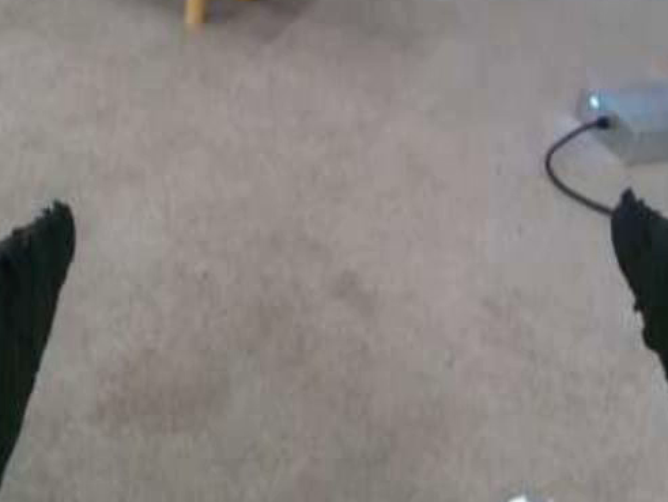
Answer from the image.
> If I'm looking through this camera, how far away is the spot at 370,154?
Its depth is about 98.5 centimetres.
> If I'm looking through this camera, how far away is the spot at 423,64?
Its depth is about 123.0 centimetres.
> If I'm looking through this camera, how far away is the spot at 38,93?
Its depth is about 95.2 centimetres.
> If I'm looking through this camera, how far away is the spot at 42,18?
Its depth is about 112.1 centimetres.
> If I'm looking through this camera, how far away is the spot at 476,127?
Its depth is about 109.3 centimetres.
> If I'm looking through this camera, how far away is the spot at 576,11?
Its depth is about 158.1 centimetres.
